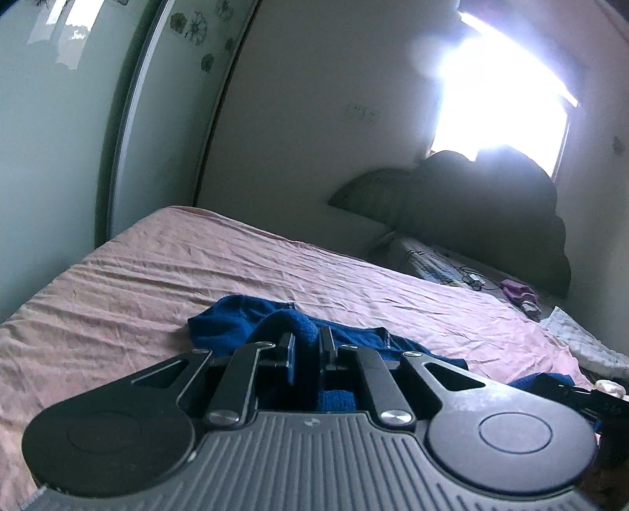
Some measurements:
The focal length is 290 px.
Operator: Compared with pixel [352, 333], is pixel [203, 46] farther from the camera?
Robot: yes
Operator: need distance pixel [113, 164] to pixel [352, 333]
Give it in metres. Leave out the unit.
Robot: 0.83
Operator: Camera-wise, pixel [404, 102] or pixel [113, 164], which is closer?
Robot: pixel [113, 164]
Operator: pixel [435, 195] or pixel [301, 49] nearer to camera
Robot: pixel [301, 49]
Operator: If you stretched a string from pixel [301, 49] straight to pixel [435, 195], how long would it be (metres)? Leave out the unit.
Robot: 1.10
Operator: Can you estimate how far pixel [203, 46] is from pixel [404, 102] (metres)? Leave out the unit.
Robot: 1.07
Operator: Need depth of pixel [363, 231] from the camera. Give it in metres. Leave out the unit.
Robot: 1.62
